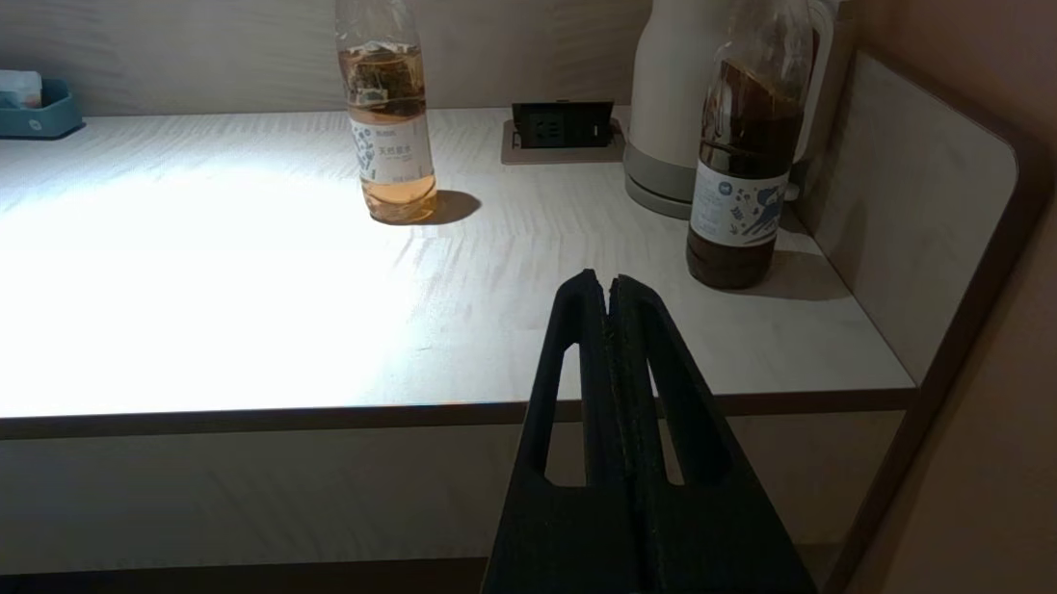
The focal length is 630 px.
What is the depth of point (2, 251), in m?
0.515
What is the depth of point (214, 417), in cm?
37.5
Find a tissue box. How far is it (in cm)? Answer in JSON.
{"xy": [31, 123], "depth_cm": 69.7}
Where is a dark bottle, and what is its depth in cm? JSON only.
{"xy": [763, 61], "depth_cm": 38.4}
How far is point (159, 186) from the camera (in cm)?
61.7
